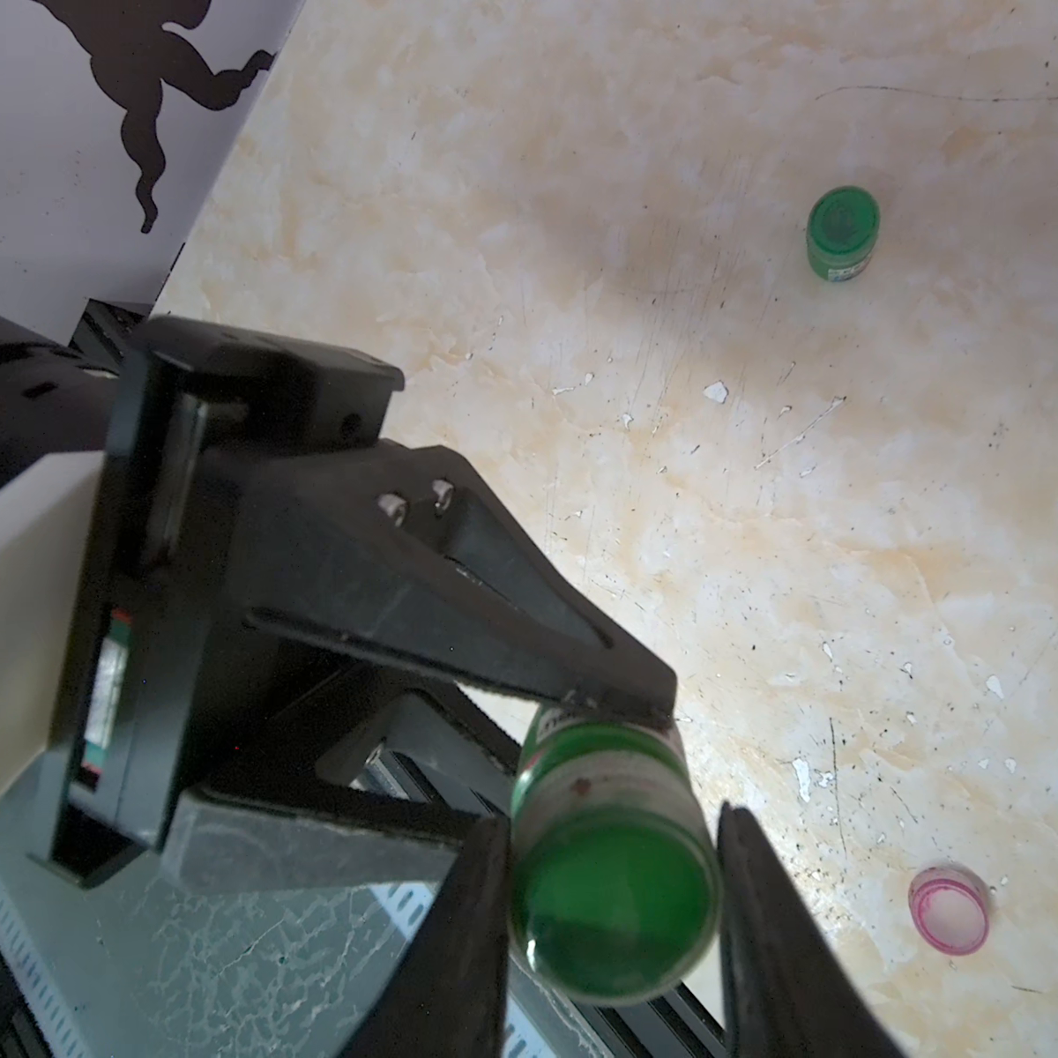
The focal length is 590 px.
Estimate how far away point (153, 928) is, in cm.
48.5
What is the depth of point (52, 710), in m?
0.101
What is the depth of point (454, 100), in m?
0.412
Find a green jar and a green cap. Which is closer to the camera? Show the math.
Green jar: at (618, 868), depth ≈ 8.4 cm
Green cap: at (847, 211), depth ≈ 29.0 cm
Comparison: 8.4 < 29.0
Answer: green jar
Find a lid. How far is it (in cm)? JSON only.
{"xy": [947, 897], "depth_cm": 29.2}
